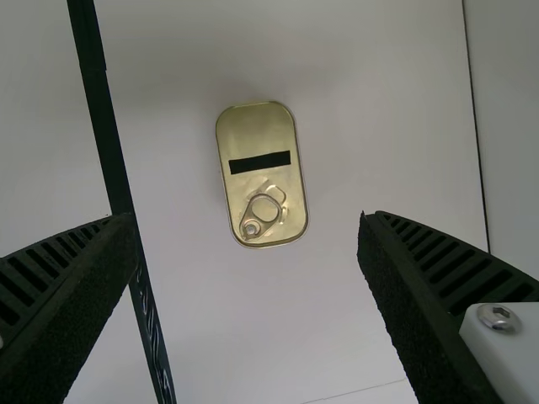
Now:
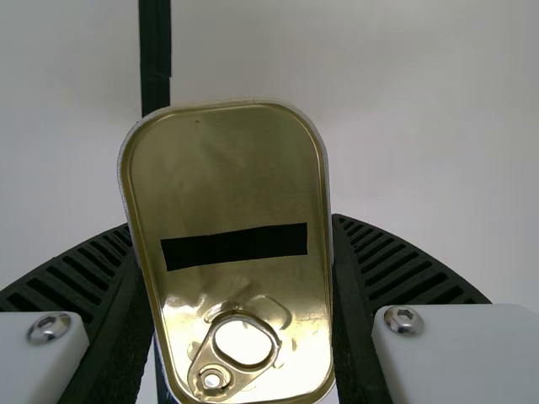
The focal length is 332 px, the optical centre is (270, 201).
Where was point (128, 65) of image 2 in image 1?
[70, 66]
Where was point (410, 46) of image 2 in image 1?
[292, 13]
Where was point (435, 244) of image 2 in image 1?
[349, 168]
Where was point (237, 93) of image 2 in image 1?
[161, 74]
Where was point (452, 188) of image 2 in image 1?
[351, 119]
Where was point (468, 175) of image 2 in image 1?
[362, 107]
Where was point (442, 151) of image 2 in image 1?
[336, 91]
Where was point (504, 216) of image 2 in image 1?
[399, 135]
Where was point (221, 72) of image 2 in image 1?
[146, 59]
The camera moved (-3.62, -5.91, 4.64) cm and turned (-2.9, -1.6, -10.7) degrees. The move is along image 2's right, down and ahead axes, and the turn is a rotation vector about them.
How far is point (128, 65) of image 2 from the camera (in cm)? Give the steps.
Same point in image 1: (70, 66)
Lens distortion: small
Corrected for the turn = (70, 66) rotated by (2.9, 1.6, 10.7) degrees = (108, 14)
Shift in y = 14 − 65 = -51 px
Pixels from centre = 14 − 201 = -187 px
Depth = (focal length × move down − pixels from centre × move ahead) ÷ shift = (332 × (-5.91) − (-187) × 4.64) ÷ (-51) = (-1962.12 − (-867.68)) ÷ (-51) = -1094.44 ÷ (-51) = 21.5 cm
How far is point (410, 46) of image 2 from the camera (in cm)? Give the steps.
Same point in image 1: (292, 13)
Lens distortion: small
Corrected for the turn = (292, 13) rotated by (2.9, 1.6, 10.7) degrees = (339, -2)
Shift in x = 339 − 410 = -71 px
Pixels from centre = 339 − 270 = 69 px
Depth = (focal length × move right − pixels from centre × move ahead) ÷ shift = (332 × (-3.62) − 69 × 4.64) ÷ (-71) = (-1201.84 − 320.16) ÷ (-71) = -1522 ÷ (-71) = 21.4 cm
